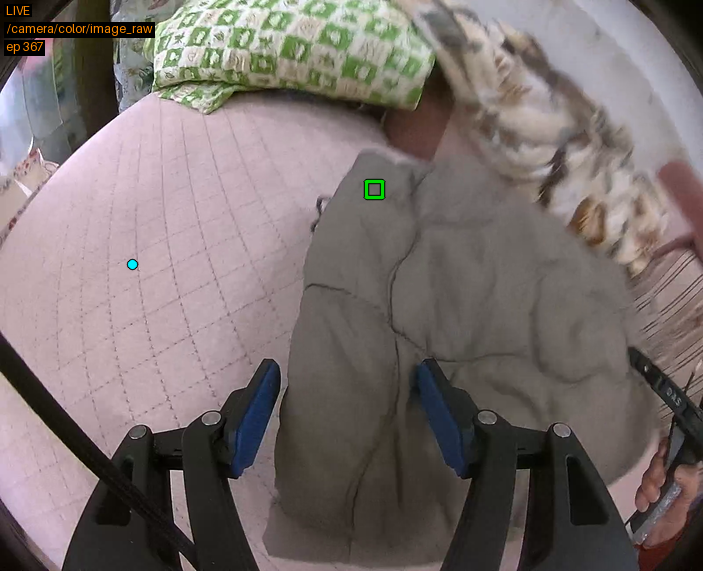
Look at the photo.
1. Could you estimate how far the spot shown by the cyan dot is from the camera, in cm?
17.5cm
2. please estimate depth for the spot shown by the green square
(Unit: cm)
17.2cm
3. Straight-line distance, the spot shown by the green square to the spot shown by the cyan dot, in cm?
20.6cm
